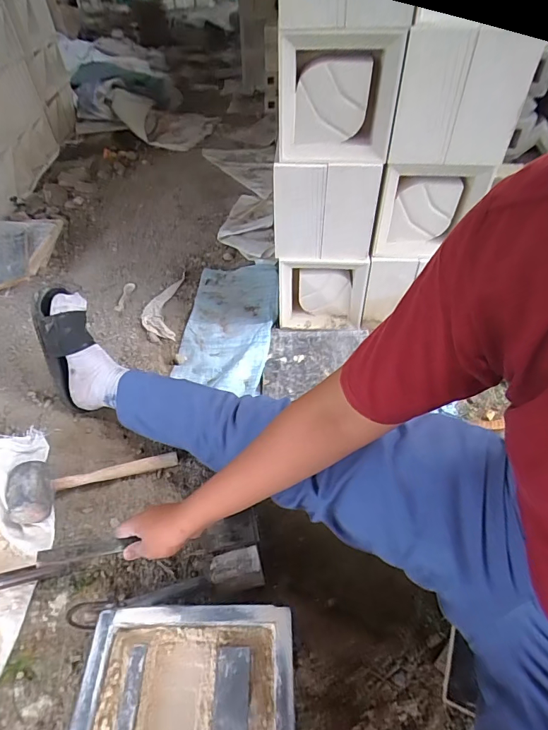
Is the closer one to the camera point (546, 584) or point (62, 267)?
point (546, 584)

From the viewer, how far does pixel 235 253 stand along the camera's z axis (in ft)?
4.59

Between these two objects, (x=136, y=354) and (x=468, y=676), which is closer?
(x=468, y=676)

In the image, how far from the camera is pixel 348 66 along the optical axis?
0.74 m

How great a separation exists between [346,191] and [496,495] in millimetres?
649

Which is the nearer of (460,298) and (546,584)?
(460,298)

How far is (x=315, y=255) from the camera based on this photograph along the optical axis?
95.6 centimetres

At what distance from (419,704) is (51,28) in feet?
7.85

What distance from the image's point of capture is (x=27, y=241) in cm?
126.7

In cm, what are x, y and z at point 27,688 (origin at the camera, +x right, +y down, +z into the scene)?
(-34.0, 44.8, 57.9)

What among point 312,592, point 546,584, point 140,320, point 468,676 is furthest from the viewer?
point 140,320

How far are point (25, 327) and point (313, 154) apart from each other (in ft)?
2.82

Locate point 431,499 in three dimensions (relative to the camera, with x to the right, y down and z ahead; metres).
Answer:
(0.188, 0.161, 0.501)

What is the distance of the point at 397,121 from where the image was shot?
78.4 cm

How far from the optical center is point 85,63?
2164 mm

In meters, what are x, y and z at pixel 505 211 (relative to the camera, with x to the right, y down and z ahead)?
(0.139, -0.092, 0.252)

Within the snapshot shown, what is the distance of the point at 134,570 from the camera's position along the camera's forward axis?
692 mm

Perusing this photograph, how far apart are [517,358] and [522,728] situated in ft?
1.12

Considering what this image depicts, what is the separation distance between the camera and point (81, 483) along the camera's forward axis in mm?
777

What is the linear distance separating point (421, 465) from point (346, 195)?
59.0cm

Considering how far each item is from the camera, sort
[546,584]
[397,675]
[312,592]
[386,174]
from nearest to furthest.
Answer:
[546,584], [397,675], [312,592], [386,174]

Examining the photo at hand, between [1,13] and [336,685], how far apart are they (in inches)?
77.22

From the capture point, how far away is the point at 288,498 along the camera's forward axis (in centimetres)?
61.4
